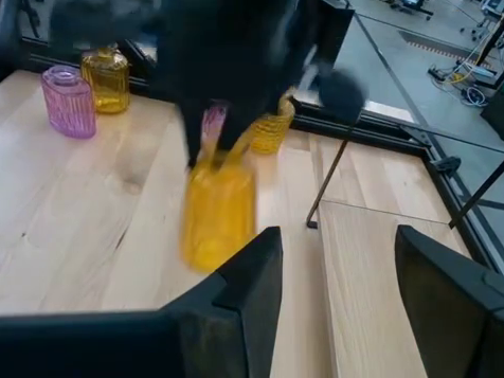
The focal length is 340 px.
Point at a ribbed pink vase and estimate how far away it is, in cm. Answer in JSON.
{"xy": [67, 91], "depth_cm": 42.1}
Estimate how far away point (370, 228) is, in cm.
43.3
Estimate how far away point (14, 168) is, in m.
0.395
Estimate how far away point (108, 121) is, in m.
0.503
